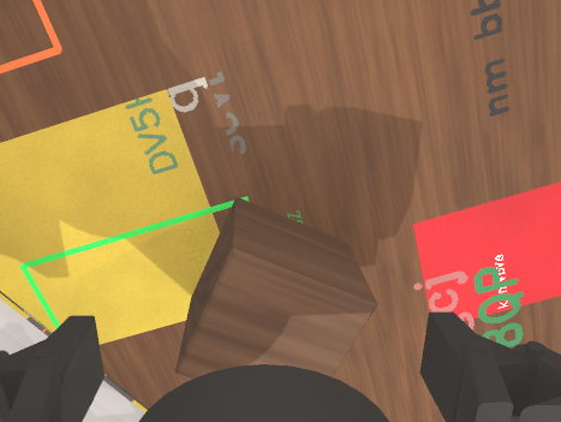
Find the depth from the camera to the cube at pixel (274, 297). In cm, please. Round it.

13 centimeters.

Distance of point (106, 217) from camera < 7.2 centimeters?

No.

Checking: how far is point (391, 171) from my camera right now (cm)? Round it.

16 centimeters.

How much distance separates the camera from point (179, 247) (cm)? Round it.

17 centimeters.

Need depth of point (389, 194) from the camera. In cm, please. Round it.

17 centimeters.

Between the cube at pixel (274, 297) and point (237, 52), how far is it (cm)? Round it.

8 centimeters.

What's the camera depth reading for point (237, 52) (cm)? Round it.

14 centimeters.

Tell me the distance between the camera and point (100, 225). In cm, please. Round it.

16 centimeters.

